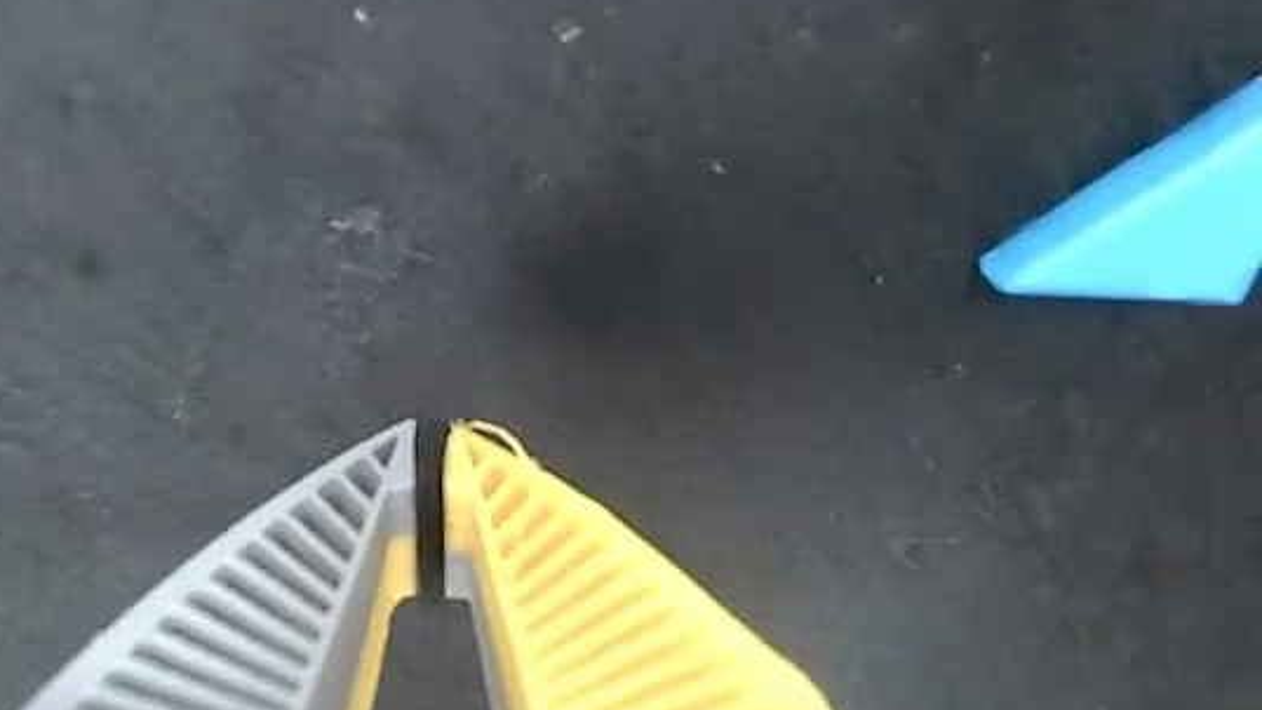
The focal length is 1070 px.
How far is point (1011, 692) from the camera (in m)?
0.186
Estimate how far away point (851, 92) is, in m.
0.134
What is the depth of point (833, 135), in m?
0.136
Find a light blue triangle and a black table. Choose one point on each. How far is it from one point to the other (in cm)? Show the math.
Light blue triangle: at (1145, 212), depth ≈ 13.5 cm
Black table: at (231, 24), depth ≈ 12.8 cm
Offset in the image plane ≈ 11.5 cm
Depth offset = 13.5 − 12.8 = 0.7 cm
Distance = √(offset in the image plane² + depth offset²) = √(11.5² + 0.7²) = 11.5 cm
